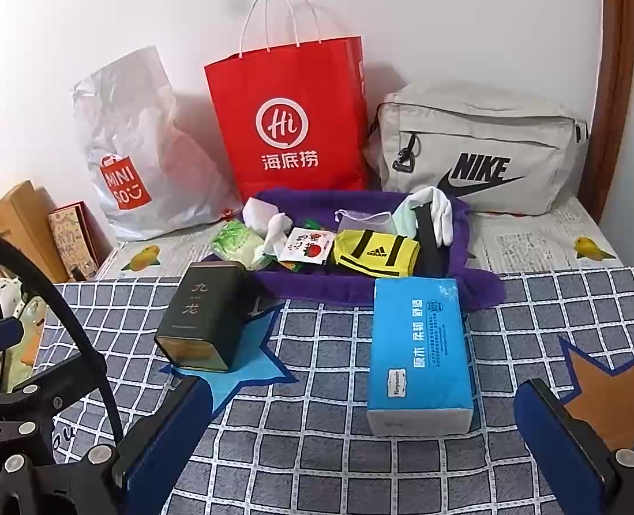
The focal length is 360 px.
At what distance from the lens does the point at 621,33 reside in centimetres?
37.9

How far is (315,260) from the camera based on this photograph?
434 millimetres

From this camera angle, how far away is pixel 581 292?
354 millimetres

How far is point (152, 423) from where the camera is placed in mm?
80

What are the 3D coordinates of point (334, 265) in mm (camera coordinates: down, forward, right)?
(10, 450, 22)

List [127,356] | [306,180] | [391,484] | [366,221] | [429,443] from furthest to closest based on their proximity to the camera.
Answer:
[306,180] → [366,221] → [127,356] → [429,443] → [391,484]

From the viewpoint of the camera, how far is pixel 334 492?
25.7cm

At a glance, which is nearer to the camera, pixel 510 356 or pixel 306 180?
pixel 510 356

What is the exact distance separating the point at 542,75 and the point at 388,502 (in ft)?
2.408

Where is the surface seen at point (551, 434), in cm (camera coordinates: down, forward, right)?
(4.7, 7.1, 6.1)

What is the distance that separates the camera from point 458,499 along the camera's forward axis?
0.743 feet

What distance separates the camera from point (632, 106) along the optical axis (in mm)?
438

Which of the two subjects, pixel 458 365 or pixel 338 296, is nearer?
pixel 458 365

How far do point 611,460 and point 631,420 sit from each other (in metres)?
0.321

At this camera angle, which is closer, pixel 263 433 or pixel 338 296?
pixel 263 433

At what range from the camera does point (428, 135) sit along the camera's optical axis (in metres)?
0.506

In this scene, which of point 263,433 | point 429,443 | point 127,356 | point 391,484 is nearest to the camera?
point 391,484

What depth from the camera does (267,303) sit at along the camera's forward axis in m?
0.450

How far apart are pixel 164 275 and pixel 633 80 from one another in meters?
0.930

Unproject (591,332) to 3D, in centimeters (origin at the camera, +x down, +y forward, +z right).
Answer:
(8.6, 32.1, 32.0)

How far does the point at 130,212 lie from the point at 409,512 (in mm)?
603

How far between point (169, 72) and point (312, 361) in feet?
2.057
